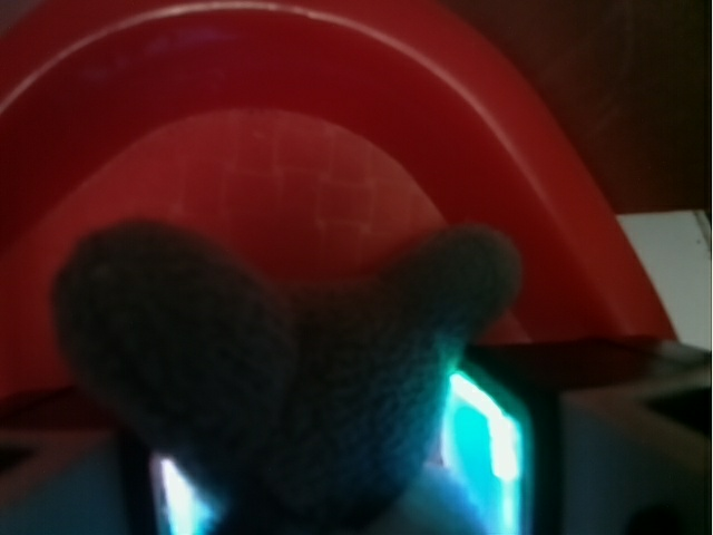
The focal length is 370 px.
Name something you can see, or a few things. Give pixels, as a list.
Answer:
- gray animal (279, 368)

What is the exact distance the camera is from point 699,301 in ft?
0.29

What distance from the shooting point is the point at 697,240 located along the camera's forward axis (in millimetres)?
86
